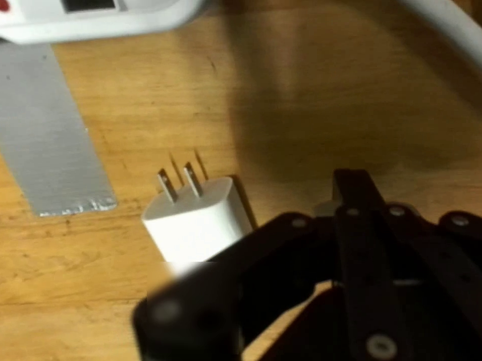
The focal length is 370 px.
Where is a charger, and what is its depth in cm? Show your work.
Pixel: (194, 225)
Edge pixels: (149, 233), (237, 186)
Size in the image = √((237 − 149)² + (233 − 186)²) = 100 px
Real size ≈ 4.5 cm
Depth = focal length × real size ÷ size in the image = 370 × 4.5 ÷ 100 = 16.6 cm
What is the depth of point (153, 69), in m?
0.160
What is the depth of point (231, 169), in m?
0.181
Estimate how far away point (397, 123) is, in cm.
16.6
